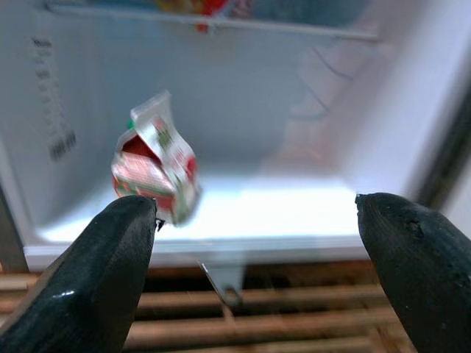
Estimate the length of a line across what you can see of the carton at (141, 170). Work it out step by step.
Actual span ≈ 8.6 cm
Endpoints: (112, 183), (192, 149)
Apparent span = √((192 - 112)² + (183 - 149)²) = 87 px
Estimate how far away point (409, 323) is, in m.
0.075
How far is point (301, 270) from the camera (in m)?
0.289
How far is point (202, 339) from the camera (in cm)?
23.4
